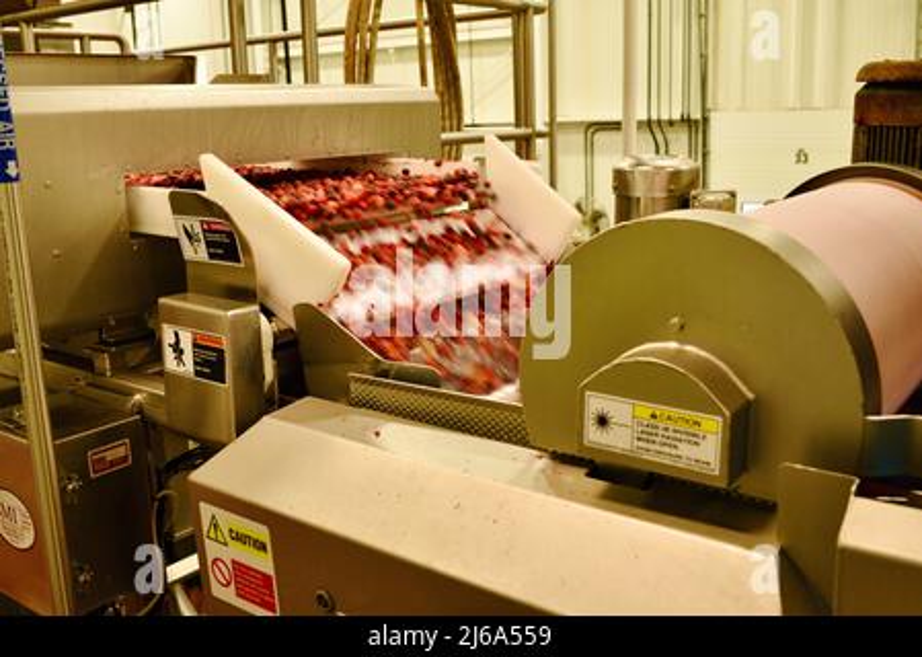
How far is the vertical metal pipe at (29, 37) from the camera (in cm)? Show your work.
Edge pixels: (26, 23), (30, 52)
Actual size ≈ 10.7 cm
Apparent size = sqrt((30 - 26)^2 + (52 - 23)^2) = 29 px
Focal length ≈ 880 px
Distance from the camera = focal length * actual size / apparent size = 880 * 10.7 / 29 = 324.7 cm
